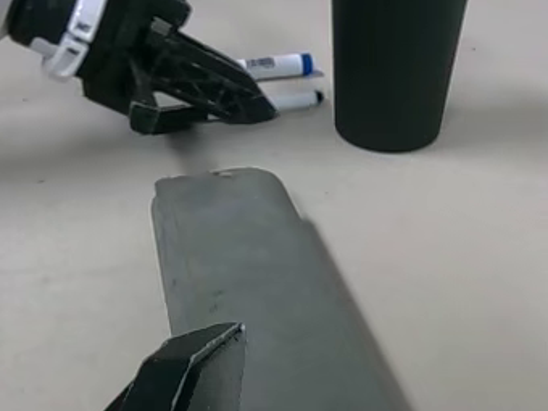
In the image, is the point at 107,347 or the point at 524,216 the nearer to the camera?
the point at 107,347

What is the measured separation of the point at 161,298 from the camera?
247mm

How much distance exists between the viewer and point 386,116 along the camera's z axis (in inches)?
12.49

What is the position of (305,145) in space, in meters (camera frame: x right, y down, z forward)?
(0.017, -0.031, 0.344)

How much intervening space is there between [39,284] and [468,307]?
0.548 ft

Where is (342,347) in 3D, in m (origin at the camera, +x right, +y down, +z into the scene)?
(0.021, 0.043, 0.188)

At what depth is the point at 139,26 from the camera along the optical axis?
32.6 centimetres

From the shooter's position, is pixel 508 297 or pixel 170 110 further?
pixel 170 110

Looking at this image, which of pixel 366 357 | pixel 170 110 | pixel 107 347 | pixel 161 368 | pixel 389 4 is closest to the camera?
pixel 161 368

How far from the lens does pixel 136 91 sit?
0.323 m

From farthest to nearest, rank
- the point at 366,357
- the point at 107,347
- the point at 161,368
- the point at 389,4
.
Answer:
1. the point at 389,4
2. the point at 107,347
3. the point at 366,357
4. the point at 161,368

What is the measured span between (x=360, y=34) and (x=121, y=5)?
115mm

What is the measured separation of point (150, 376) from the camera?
0.252ft

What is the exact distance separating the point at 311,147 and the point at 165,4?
100 millimetres

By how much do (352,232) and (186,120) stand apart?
128mm

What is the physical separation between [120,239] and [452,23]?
0.588 feet

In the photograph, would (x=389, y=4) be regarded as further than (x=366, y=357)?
Yes

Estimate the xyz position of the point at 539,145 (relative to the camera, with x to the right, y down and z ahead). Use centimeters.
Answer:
(14.5, -3.3, 34.2)

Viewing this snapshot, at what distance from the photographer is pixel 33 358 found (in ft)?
0.727

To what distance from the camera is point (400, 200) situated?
0.297 metres

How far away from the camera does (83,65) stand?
32.4cm

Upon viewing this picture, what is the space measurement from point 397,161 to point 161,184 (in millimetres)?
126

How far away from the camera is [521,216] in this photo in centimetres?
28.5
